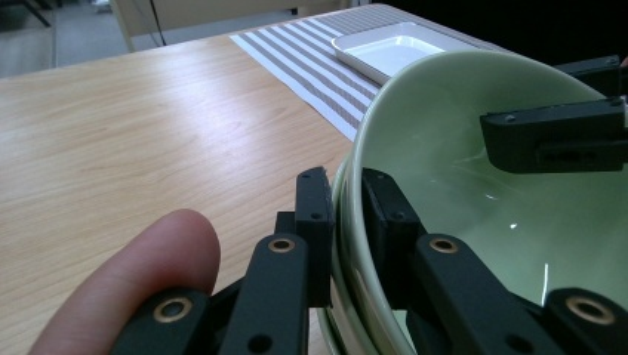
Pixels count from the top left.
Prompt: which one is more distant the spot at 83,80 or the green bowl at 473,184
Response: The spot at 83,80

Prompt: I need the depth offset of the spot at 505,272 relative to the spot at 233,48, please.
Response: -311 millimeters

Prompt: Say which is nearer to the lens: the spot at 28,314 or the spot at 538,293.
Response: The spot at 538,293

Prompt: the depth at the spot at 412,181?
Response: 146 millimeters

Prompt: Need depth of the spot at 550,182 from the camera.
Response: 124 millimeters

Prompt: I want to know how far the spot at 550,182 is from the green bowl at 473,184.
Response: 28 millimeters

